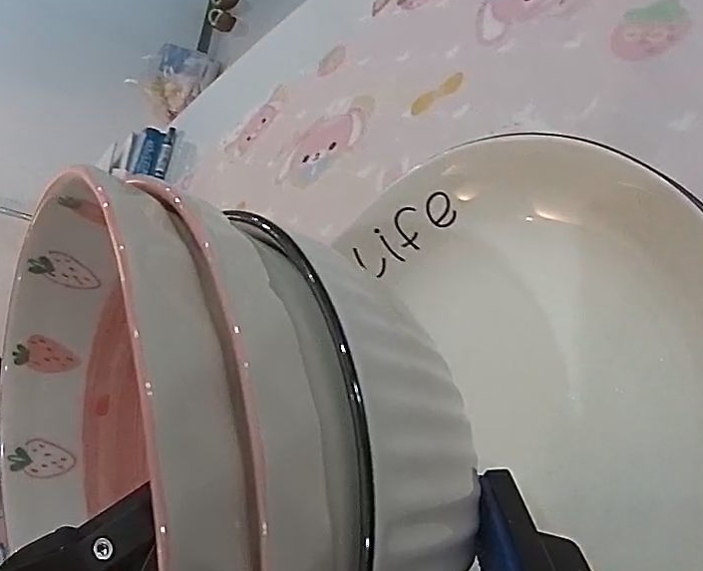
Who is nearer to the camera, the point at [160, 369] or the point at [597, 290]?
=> point at [160, 369]
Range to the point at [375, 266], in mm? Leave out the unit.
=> 232
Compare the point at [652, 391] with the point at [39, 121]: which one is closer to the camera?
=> point at [652, 391]
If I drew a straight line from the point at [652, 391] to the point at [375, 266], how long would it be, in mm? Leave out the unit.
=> 114
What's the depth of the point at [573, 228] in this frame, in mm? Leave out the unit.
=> 181
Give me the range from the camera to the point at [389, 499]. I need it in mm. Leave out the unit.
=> 82
